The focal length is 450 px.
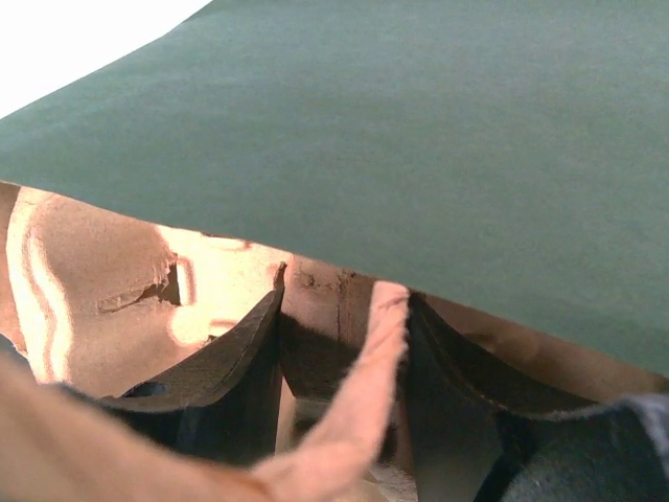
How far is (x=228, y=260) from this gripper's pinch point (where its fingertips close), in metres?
0.043

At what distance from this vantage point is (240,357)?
92mm

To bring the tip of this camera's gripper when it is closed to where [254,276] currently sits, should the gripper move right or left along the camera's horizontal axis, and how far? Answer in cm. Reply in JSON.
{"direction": "left", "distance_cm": 3.1}

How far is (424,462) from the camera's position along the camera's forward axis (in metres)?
0.100

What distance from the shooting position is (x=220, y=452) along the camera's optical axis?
66 millimetres

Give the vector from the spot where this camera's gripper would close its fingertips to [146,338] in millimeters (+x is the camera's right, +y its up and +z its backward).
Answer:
(-71, -15, -14)

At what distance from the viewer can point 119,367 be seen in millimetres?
157

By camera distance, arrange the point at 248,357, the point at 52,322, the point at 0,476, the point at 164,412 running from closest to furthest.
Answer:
1. the point at 0,476
2. the point at 164,412
3. the point at 248,357
4. the point at 52,322

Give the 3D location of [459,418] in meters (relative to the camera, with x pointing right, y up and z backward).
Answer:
(0.020, -0.027, -0.071)

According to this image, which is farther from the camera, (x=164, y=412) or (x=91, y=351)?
(x=91, y=351)

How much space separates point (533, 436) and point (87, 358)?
5.73 inches

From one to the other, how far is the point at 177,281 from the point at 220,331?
0.079 feet

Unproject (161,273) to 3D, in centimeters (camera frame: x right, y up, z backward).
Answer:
(-6.2, -0.8, -16.3)

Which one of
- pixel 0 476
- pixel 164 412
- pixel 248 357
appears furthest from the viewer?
pixel 248 357

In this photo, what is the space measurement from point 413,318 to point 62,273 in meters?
0.105

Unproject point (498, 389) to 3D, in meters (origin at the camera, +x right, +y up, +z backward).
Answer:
(0.027, -0.023, -0.073)

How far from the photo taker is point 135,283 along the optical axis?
15.7 cm

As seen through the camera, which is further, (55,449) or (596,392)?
(596,392)

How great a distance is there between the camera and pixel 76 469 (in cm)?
3.8

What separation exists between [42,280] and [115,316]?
0.084 ft

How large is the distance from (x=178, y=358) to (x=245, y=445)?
10.2 centimetres

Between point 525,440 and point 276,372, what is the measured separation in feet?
0.262

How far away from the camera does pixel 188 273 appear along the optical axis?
0.165m

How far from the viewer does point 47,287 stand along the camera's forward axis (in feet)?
0.450

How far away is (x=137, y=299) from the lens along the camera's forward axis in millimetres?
159

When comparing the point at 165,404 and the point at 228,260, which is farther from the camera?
the point at 228,260
